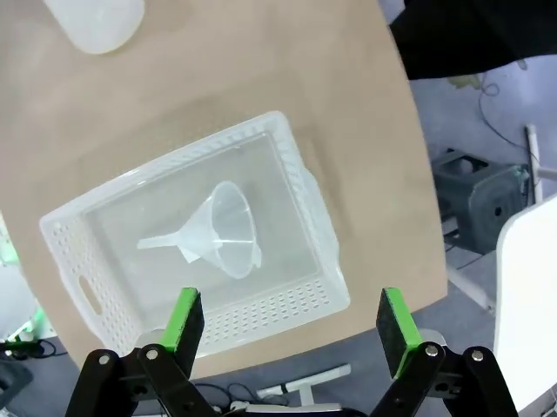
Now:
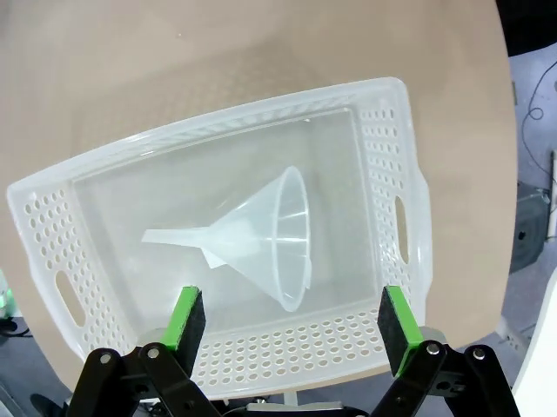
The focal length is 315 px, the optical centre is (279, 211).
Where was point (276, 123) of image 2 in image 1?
[217, 153]
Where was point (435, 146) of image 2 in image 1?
[342, 147]
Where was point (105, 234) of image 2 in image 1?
[111, 247]
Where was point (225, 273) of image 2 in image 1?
[201, 264]
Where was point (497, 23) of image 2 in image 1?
[389, 33]
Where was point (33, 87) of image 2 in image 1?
[44, 147]
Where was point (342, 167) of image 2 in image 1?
[269, 176]
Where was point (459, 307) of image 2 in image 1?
[399, 274]
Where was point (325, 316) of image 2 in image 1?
[280, 291]
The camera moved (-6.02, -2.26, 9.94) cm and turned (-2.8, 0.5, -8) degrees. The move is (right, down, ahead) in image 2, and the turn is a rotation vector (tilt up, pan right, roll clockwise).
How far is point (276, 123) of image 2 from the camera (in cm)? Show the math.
Match in image 1: (217, 153)
Lens distortion: small
Corrected for the turn = (217, 153) rotated by (2.8, -0.5, 8) degrees = (223, 128)
Shift in x = 223 - 276 = -53 px
Pixels from centre = 223 - 279 = -56 px
Depth = (focal length * move right - pixels from centre * move ahead) / shift = (315 * (-6.02) - (-56) * 9.94) / (-53) = (-1896.3 - (-556.64)) / (-53) = -1339.66 / (-53) = 25.3 cm
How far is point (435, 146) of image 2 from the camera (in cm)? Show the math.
Match in image 1: (342, 147)
Lens distortion: too large to triangulate
Estimated depth ~ 25.7 cm
